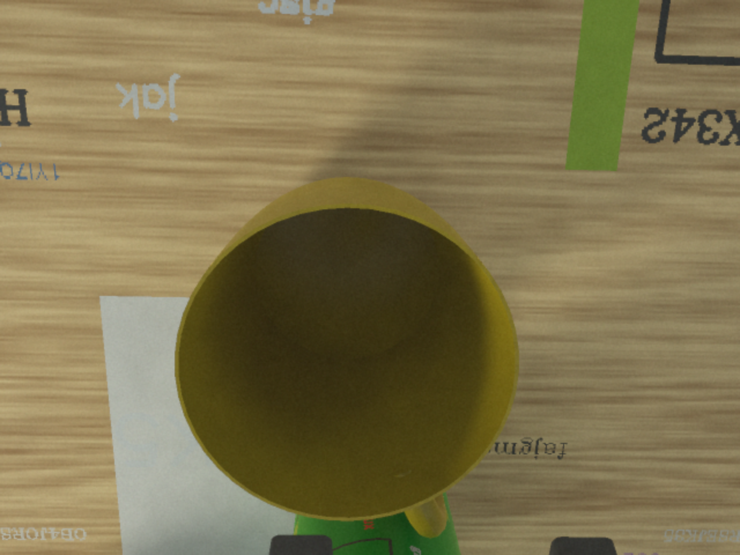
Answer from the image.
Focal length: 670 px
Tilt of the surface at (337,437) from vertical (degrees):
3
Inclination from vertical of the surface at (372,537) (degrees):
0
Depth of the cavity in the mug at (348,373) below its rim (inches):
3.7
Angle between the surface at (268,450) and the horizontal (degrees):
89
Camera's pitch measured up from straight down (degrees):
17
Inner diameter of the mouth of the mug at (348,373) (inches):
3.4
